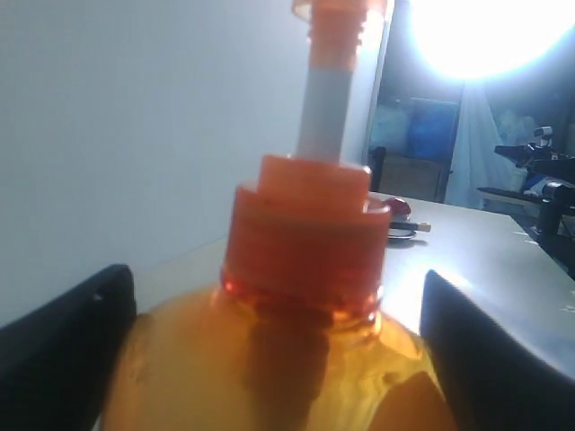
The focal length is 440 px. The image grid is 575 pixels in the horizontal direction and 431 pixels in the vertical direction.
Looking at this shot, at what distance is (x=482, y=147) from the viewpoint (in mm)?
2497

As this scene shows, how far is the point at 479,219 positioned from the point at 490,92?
1.405m

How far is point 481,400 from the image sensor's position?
90mm

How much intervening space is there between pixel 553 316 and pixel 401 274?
234 mm

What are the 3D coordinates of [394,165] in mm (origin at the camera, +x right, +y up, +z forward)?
(754, 206, 3057)

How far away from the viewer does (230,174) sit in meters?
0.808

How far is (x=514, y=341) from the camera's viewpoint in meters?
0.081

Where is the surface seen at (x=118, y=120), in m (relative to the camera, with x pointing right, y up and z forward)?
(-0.195, 0.087, 0.517)

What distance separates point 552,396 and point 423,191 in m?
2.989

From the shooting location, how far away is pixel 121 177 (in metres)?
0.543

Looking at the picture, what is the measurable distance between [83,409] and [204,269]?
2.002 ft

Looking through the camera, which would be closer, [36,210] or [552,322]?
[36,210]

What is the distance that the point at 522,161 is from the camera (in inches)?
43.08

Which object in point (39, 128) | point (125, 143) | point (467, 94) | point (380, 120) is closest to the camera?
point (39, 128)

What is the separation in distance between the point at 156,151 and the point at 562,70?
327.7 centimetres

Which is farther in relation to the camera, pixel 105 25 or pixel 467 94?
pixel 467 94

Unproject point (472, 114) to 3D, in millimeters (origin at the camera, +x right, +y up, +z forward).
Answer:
(1040, 452, 2486)

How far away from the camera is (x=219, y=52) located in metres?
0.691

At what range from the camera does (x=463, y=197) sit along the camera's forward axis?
99.69 inches

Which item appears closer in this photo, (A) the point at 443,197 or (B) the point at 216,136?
(B) the point at 216,136

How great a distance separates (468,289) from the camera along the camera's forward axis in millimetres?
105

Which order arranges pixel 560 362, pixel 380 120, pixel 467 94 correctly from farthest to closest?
pixel 380 120 > pixel 467 94 > pixel 560 362

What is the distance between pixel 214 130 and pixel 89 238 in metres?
0.281
